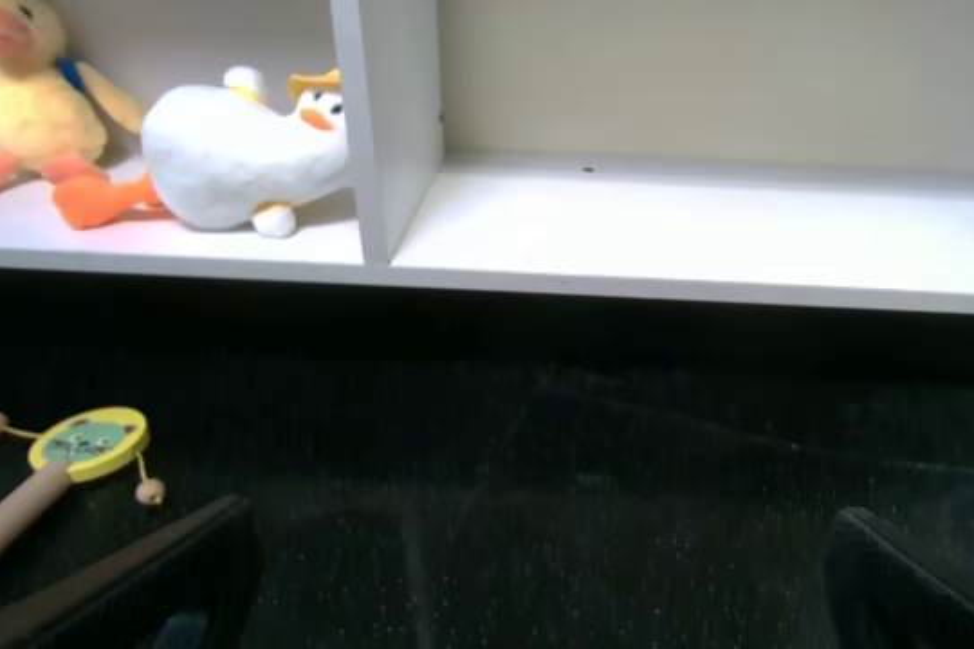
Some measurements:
From the tips of the fingers, how far is it to the yellow plush duck located at (44,136) in millimeters? No need to be exact. Number only.
433
